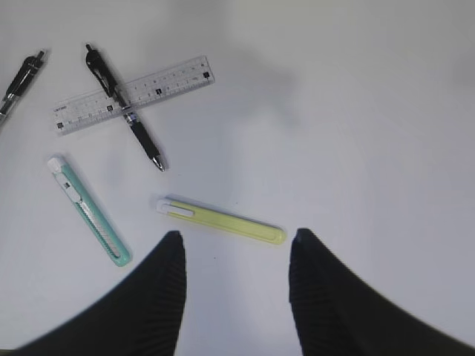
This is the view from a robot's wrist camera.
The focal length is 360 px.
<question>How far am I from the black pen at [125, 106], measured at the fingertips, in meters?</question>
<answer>It's 0.28 m.</answer>
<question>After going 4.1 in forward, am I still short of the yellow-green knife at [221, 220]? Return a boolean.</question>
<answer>True</answer>
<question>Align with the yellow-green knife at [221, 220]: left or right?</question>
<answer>Left for the yellow-green knife at [221, 220].</answer>
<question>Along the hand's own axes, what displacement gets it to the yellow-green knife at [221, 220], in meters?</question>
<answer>Shift 0.01 m left, 0.12 m down and 0.20 m forward.</answer>
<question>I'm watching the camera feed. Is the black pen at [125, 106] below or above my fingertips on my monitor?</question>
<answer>The black pen at [125, 106] appears above the fingertips in the camera image.</answer>
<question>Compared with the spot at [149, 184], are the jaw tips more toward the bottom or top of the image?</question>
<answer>The jaw tips are closer to the bottom edge than the spot at [149, 184].</answer>
